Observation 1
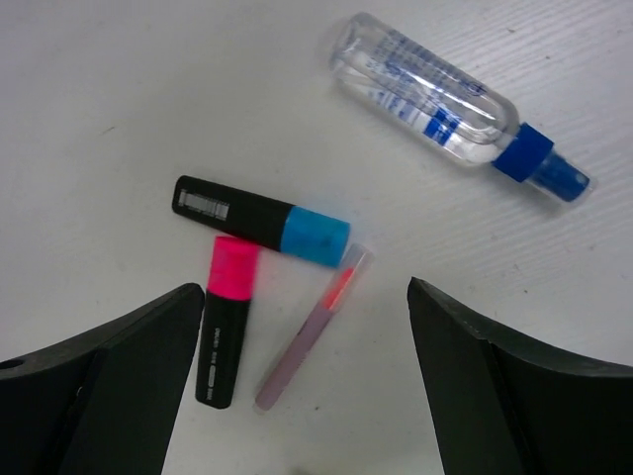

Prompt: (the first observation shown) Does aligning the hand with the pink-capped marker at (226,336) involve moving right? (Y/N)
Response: N

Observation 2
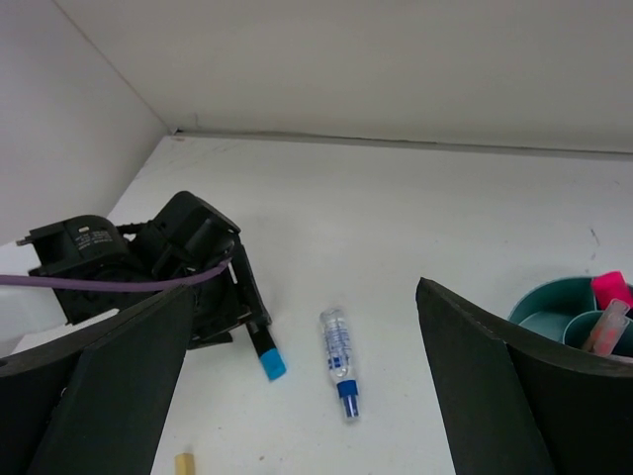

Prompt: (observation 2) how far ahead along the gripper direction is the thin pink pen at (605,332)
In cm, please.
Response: 5.8

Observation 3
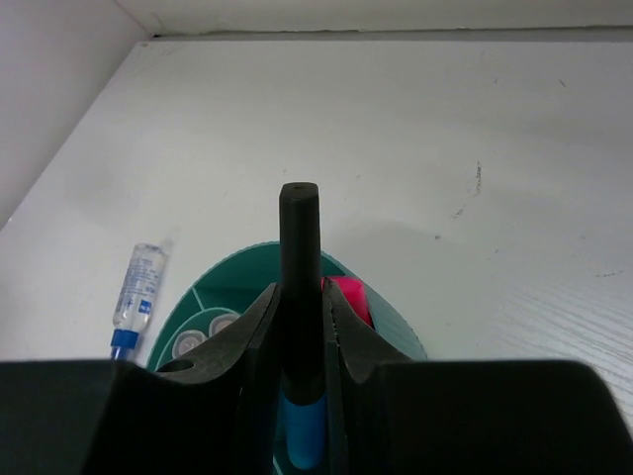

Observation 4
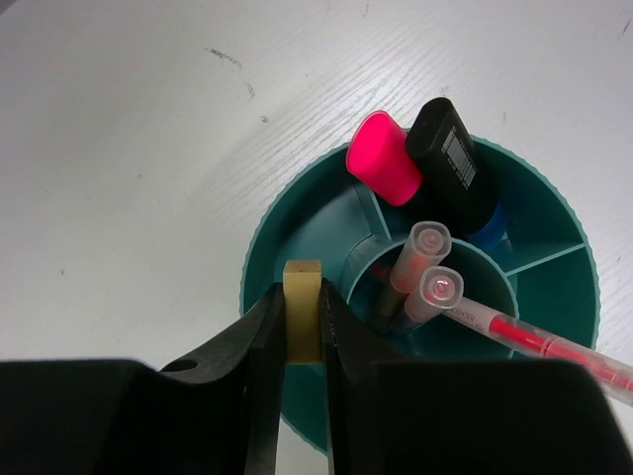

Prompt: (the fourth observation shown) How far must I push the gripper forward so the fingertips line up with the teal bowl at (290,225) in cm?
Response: 6.3

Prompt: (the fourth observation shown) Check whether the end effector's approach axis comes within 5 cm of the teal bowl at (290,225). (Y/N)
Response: Y

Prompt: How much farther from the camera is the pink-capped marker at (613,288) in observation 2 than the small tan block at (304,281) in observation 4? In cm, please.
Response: 20.2

